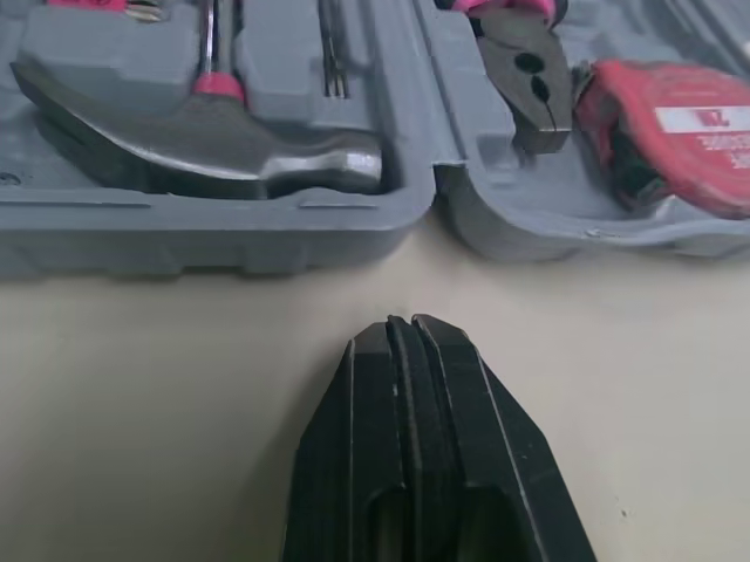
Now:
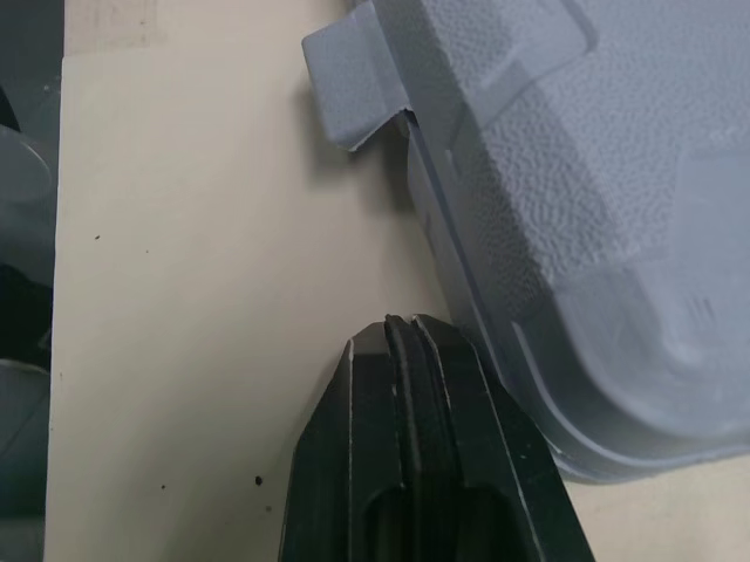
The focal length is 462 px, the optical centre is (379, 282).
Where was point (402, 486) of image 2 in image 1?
on the gripper
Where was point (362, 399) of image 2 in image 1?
on the gripper
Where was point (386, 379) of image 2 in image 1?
on the gripper
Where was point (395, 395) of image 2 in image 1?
on the gripper
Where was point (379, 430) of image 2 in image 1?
on the gripper
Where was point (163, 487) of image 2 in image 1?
out of view
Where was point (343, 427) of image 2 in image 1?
on the gripper
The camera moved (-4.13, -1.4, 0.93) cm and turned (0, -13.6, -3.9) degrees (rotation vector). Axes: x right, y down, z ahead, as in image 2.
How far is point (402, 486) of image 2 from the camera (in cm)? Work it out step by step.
Same point in image 1: it moves with the camera, so can't triangulate
Estimated depth ≈ 5.7 cm
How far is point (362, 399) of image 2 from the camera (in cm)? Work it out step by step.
Same point in image 1: it moves with the camera, so can't triangulate
Estimated depth ≈ 6.5 cm
